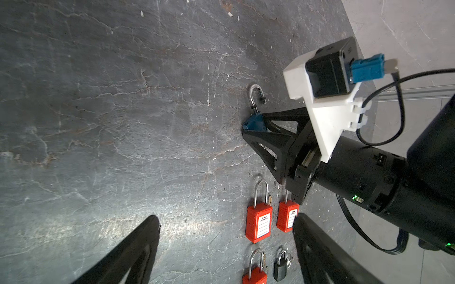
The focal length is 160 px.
(1) How far forward until the jaws are level with the black padlock @ <280, 267> (centimetres)? Roughly is fine. Leave out the unit.
Solution: 10
(2) How far forward until the jaws are level with the red padlock @ <288, 208> (centimetres)? Roughly is fine. Leave out the unit.
Solution: 14
(3) Is the black padlock @ <280, 267> right of the gripper or left of it?
Solution: right
(4) In this wrist-cam shot, is the red padlock @ <288, 208> on the left or the right side of the fingers?
Solution: right
